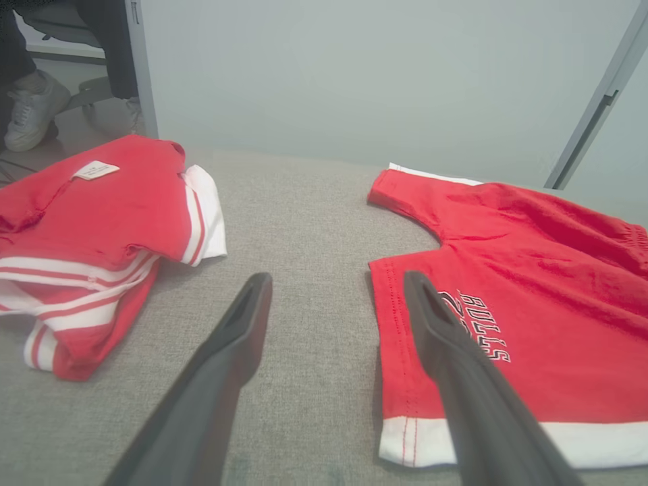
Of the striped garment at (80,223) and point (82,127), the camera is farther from point (82,127).
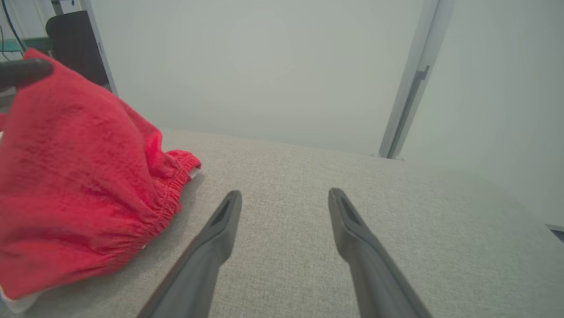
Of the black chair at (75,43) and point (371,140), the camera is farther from the black chair at (75,43).
